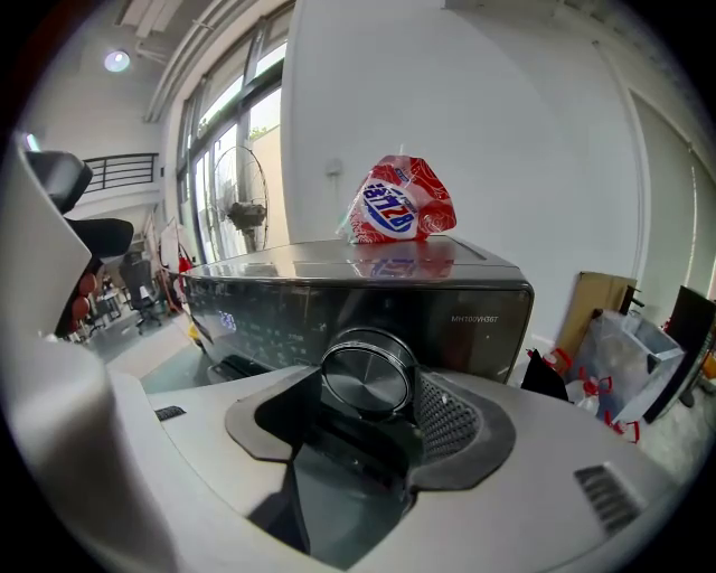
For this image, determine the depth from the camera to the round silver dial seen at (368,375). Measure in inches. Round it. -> 4 inches
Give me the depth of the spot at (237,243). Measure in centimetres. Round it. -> 179 centimetres
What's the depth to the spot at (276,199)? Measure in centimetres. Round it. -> 132 centimetres
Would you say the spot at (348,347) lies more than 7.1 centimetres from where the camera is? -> Yes
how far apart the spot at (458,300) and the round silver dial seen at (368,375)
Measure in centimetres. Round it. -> 7 centimetres
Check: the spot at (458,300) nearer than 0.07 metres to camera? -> No
